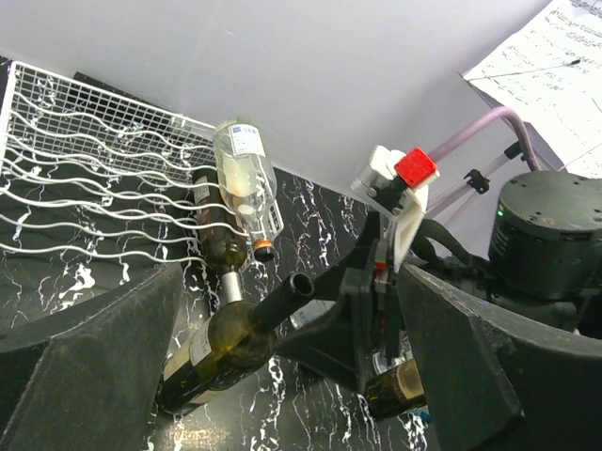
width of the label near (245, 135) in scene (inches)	2
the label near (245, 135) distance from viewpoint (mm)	588
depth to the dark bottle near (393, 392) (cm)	62
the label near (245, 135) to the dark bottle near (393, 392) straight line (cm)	49
